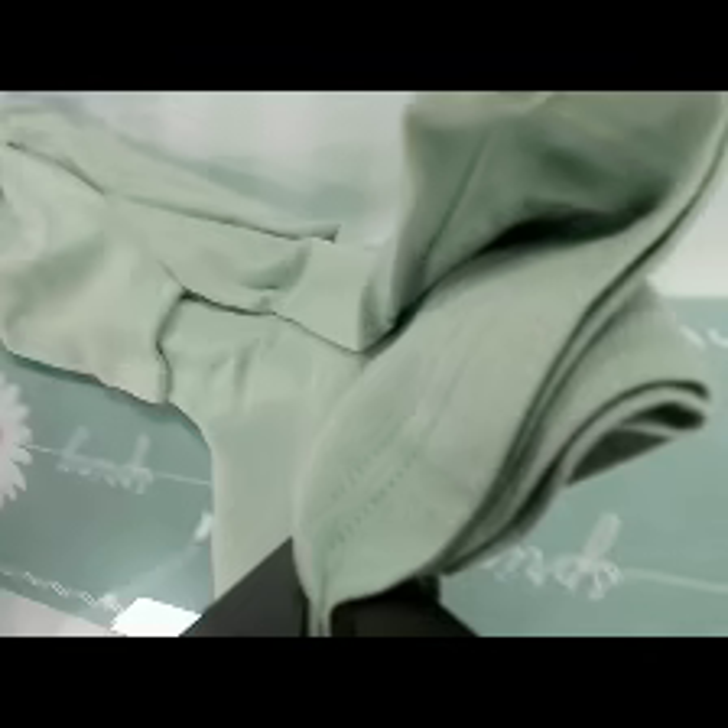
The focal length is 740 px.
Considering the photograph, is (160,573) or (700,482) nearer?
(700,482)

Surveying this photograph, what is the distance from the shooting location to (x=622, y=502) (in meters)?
0.359

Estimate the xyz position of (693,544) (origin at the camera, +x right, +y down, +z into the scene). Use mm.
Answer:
(174, 65, 345)

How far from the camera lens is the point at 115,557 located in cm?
56.5

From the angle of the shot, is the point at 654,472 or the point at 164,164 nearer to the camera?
the point at 654,472

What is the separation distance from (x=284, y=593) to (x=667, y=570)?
26.8 centimetres

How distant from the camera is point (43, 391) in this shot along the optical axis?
1.920 ft

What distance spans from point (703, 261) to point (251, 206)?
0.252 m

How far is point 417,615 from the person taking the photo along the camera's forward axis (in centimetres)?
13.8

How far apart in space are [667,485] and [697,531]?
24 millimetres

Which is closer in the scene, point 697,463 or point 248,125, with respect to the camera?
point 697,463

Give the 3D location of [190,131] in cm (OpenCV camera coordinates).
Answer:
(-7.9, -17.2, 47.0)

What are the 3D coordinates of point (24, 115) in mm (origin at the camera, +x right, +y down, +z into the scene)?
(-212, -210, 543)

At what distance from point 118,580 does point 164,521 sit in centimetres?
7.4

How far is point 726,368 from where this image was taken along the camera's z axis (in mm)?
328

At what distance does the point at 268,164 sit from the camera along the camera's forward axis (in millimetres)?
443

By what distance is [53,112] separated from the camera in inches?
20.93

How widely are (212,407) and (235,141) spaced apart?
16.5 centimetres

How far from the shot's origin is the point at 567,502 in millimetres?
373

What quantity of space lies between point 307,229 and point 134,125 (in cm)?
15.2

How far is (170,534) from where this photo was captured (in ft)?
1.735
